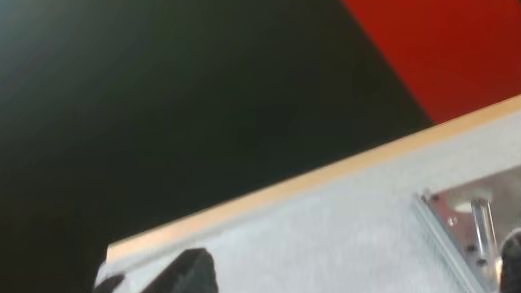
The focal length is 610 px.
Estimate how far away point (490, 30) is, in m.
1.260
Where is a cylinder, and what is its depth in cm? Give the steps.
Pixel: (481, 207)
Opposite edges: (479, 198), (488, 257)
Span in the image = sqrt((488 - 479)^2 + (257 - 198)^2) = 60 px
Actual span ≈ 5.5 cm
Distance = focal length * actual span / span in the image = 610 * 5.5 / 60 = 55.9 cm
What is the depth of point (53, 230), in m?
1.190
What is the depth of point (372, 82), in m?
1.239
